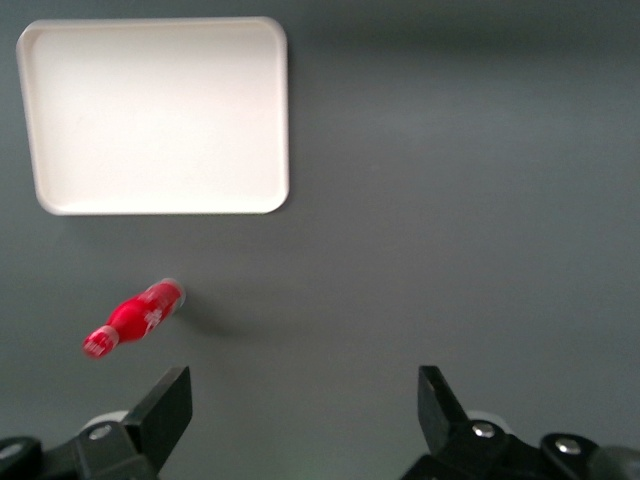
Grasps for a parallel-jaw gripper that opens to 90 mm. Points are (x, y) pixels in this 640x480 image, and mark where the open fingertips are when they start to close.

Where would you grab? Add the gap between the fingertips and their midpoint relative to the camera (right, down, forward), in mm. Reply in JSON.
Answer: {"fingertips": [[87, 324], [131, 342]], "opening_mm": 57, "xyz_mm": [-259, 113, 460]}

